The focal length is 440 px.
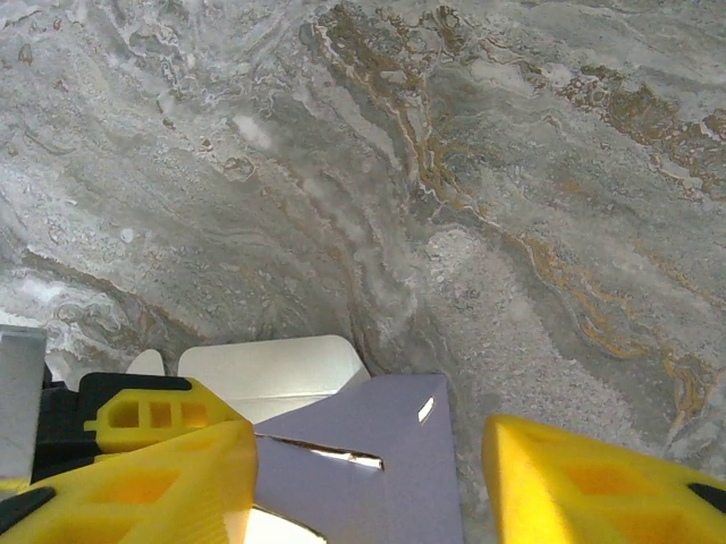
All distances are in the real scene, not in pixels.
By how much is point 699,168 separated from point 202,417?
0.27 metres

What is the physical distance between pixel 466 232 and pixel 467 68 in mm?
98

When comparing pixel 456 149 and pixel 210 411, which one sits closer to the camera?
pixel 210 411

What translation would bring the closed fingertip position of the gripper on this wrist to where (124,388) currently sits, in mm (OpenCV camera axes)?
(-90, 8, 70)

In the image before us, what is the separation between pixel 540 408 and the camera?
9.66 inches

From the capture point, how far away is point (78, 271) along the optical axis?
0.31m

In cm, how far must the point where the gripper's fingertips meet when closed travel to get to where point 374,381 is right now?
16.7

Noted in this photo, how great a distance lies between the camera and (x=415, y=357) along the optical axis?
26.1cm

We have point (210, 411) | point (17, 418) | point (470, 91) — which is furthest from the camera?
point (470, 91)

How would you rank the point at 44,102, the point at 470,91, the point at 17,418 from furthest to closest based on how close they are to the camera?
the point at 44,102 > the point at 470,91 > the point at 17,418

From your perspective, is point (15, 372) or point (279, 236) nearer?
point (15, 372)

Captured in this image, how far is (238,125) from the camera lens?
11.48 inches

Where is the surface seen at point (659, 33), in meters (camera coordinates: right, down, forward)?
(0.161, -0.131, 0.240)

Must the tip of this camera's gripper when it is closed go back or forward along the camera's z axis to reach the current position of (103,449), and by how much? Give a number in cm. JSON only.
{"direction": "forward", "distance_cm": 5.5}

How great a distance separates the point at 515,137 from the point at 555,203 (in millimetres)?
44

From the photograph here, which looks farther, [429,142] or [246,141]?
[246,141]

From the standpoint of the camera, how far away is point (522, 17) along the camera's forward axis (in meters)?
0.26

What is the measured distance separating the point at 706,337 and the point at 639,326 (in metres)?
0.03

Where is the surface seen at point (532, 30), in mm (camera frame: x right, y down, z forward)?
(97, -141, 254)

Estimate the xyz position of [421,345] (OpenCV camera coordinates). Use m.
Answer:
(0.033, 0.043, 0.261)

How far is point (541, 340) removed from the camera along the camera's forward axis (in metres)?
0.25

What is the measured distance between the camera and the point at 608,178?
24.2cm

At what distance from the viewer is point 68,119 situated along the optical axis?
32.1 cm

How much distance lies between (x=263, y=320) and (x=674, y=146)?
255 millimetres

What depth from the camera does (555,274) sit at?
24.7 centimetres

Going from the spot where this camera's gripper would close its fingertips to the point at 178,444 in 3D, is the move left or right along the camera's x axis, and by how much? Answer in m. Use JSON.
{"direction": "left", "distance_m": 0.034}

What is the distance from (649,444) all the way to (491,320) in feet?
0.34
